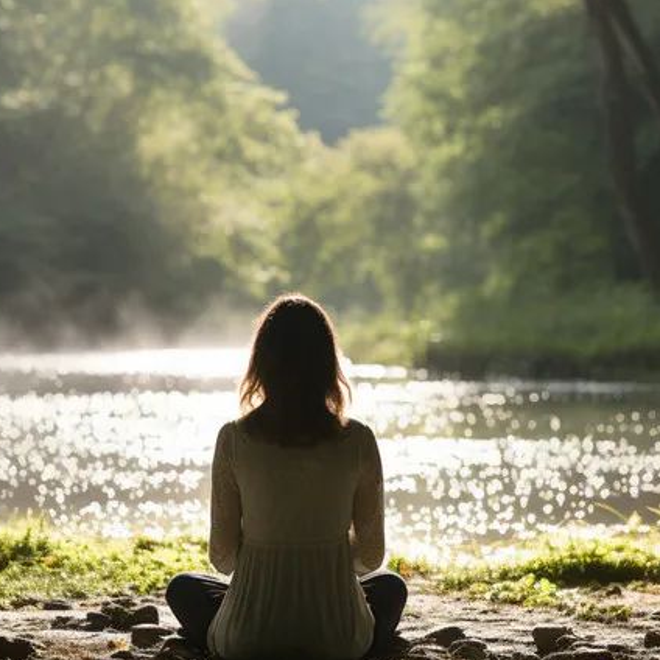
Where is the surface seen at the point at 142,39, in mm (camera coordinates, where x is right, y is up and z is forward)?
(-6719, 10396, 51832)

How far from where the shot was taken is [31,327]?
48.4 metres

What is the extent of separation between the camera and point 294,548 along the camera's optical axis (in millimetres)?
5030

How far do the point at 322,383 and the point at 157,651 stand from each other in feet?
4.36

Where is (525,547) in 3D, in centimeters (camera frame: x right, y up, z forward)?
(126, -140, 934)

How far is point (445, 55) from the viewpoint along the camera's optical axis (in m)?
42.9

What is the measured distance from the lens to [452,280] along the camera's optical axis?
5200 cm

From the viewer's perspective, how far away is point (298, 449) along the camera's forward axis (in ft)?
16.5

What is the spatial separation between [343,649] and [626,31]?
819 inches

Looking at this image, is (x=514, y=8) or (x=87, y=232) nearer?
(x=514, y=8)

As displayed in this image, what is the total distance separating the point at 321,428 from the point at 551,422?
583 inches

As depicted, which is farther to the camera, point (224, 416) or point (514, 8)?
point (514, 8)

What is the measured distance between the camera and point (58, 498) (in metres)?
12.4

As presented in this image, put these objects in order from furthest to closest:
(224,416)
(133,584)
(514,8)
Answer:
(514,8), (224,416), (133,584)

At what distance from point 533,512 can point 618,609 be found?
5.19 m

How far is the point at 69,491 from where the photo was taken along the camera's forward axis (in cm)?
1292

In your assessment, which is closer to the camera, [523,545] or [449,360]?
[523,545]

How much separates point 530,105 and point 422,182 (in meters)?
9.29

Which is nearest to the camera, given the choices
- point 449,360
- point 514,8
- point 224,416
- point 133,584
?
point 133,584

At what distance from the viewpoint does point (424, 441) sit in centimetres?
1717

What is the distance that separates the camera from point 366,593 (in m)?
5.65

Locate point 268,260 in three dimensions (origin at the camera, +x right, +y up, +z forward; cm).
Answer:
(-235, 265, 5537)

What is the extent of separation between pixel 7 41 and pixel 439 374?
22.7m
